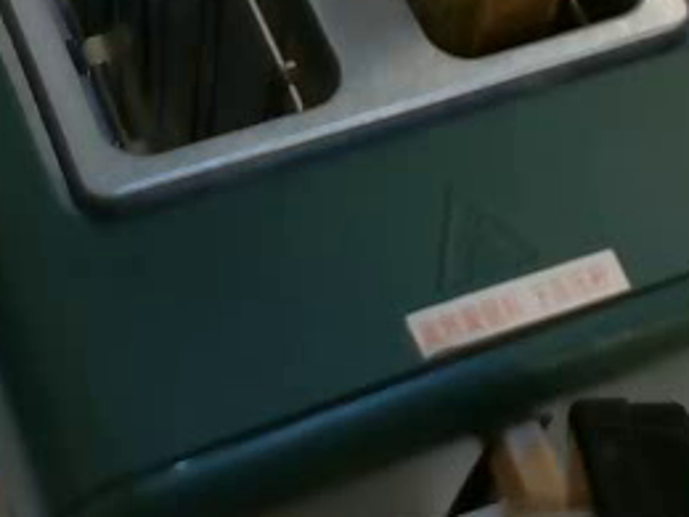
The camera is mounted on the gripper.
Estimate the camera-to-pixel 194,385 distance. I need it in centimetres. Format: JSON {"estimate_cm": 19.5}
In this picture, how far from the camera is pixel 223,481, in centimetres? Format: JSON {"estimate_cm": 19.2}
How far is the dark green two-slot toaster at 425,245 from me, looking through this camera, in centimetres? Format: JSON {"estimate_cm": 20.7}
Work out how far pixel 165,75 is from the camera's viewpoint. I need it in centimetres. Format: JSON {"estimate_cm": 31.6}
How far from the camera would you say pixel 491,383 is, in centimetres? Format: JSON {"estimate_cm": 20.0}
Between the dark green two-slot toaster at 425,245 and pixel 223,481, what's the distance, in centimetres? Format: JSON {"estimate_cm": 4.1}
